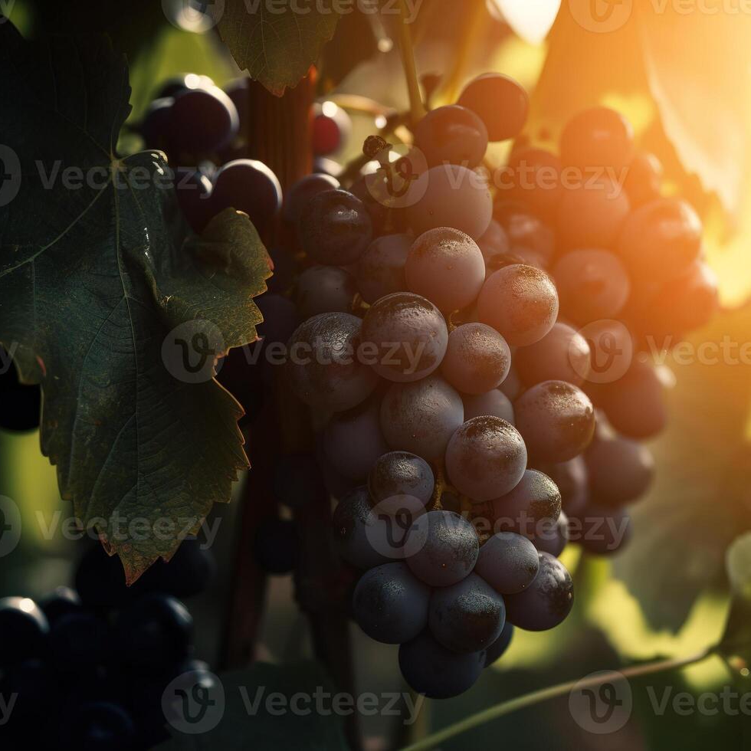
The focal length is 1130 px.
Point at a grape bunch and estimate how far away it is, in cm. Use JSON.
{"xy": [485, 367], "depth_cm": 22.3}
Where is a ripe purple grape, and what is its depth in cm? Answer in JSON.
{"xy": [486, 458], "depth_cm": 21.5}
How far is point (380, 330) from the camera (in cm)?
21.7
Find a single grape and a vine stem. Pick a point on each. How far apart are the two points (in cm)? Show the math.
Single grape: pixel (328, 362), depth ≈ 22.2 cm
Vine stem: pixel (411, 72), depth ≈ 26.0 cm
Offset in the image plane ≈ 6.9 cm
Depth offset = 26.0 - 22.2 = 3.8 cm
Straight-line distance = √(offset in the image plane² + depth offset²) = √(6.9² + 3.8²) = 7.9 cm
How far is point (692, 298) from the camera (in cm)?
28.8
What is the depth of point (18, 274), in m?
0.222
